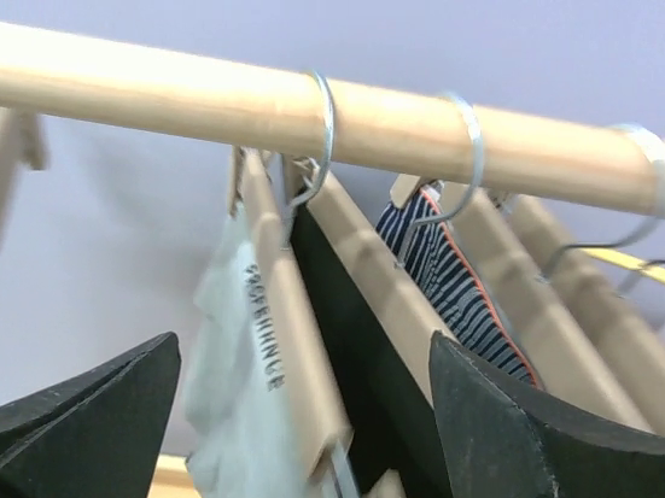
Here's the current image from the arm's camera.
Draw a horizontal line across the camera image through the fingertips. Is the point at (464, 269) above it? Yes.
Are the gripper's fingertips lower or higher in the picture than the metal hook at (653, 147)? Lower.
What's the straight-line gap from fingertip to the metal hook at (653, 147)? 5.9 inches.
